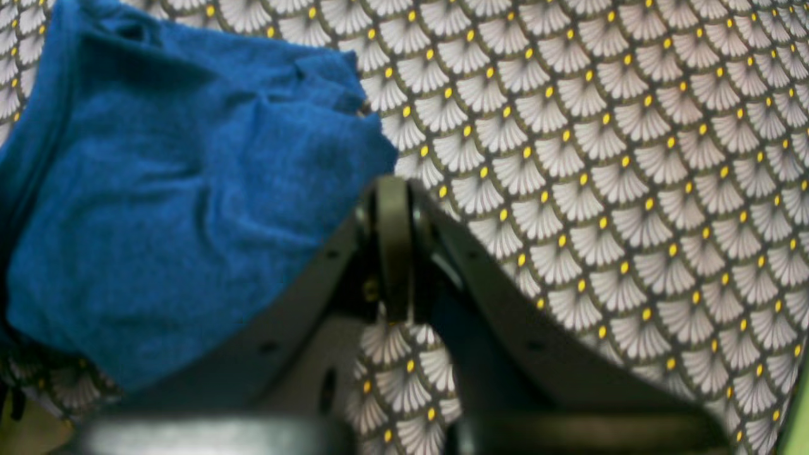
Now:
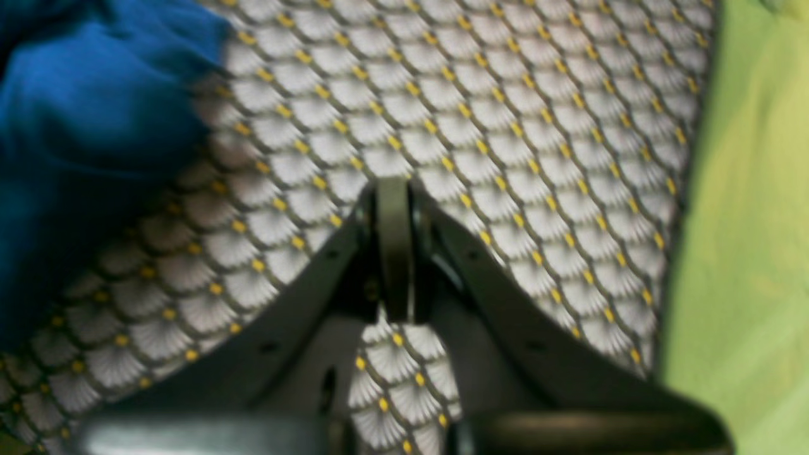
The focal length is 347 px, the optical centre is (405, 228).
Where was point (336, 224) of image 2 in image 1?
hidden
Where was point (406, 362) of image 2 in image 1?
hidden
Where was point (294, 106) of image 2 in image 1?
[420, 106]
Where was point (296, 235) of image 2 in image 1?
hidden
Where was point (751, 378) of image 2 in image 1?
out of view
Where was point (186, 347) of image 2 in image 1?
hidden
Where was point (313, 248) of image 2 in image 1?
hidden
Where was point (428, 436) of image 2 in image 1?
out of view
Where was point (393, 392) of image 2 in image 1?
hidden
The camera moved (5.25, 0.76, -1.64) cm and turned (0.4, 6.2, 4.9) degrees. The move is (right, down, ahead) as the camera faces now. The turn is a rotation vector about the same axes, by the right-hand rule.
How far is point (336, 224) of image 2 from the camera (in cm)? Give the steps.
In image 1: hidden, so can't triangulate
Depth ≈ 21.7 cm
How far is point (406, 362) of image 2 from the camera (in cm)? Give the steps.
In image 1: hidden, so can't triangulate
Depth ≈ 21.7 cm
